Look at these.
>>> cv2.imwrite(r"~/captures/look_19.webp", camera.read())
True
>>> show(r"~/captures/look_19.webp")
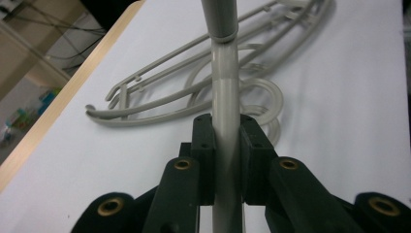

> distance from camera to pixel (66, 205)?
27.6 cm.
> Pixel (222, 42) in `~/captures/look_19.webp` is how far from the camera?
10.8 cm.
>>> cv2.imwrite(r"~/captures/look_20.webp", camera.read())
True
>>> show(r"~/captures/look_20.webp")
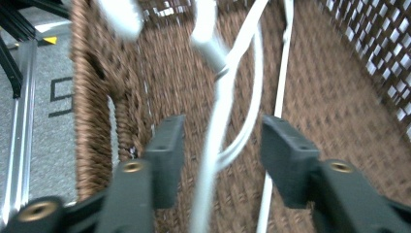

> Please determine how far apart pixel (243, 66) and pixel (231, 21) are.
6.9 cm.
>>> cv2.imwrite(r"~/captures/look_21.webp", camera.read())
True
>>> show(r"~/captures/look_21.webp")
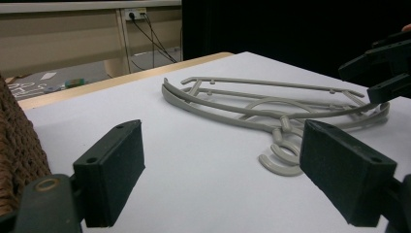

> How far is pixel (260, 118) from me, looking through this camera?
36.8 cm.
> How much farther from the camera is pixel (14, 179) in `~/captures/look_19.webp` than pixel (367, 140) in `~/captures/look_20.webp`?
13.5 cm.
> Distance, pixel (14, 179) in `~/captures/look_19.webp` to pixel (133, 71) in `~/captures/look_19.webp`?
25.6 cm.
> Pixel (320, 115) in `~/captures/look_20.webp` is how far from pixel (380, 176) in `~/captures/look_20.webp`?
7.2 cm.
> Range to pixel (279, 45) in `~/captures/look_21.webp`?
108.8 cm.
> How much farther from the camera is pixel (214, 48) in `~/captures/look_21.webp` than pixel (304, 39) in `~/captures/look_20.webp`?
121.2 cm.
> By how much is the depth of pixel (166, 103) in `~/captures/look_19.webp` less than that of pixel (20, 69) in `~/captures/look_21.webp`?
96.2 cm.
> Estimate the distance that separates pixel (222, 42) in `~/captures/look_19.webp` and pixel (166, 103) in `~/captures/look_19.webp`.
20.3 cm.
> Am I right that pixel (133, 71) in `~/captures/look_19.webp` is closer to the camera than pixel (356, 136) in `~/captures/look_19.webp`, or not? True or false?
False.
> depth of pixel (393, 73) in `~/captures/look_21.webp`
28.8 cm.
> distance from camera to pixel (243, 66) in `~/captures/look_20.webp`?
24.4 cm.
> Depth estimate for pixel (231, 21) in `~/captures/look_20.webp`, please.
26.9 cm.
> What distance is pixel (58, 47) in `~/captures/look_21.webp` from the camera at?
132.8 cm.
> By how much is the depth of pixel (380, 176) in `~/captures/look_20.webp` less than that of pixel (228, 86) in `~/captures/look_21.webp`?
28.8 cm.
